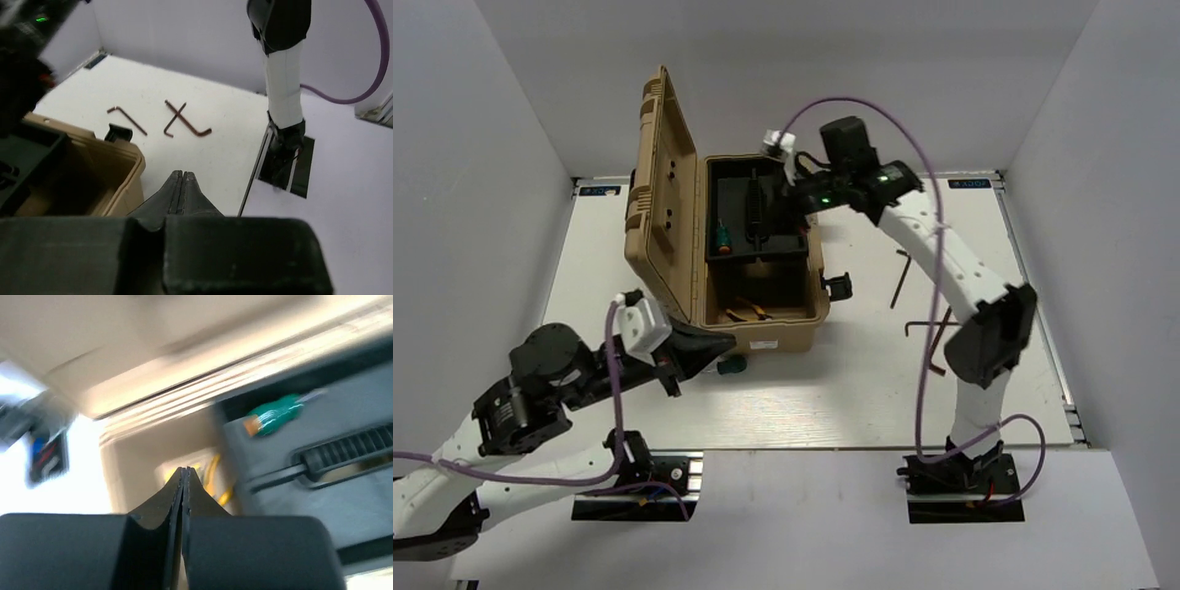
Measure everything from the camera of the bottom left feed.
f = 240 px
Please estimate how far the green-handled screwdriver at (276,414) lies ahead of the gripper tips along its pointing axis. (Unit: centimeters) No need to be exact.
Along the gripper's pointing direction, the green-handled screwdriver at (276,414) lies ahead of the fingertips by 12 centimeters.
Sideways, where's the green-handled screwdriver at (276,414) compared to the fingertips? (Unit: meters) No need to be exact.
The lateral move that lines the hand up with the green-handled screwdriver at (276,414) is 0.10 meters right.
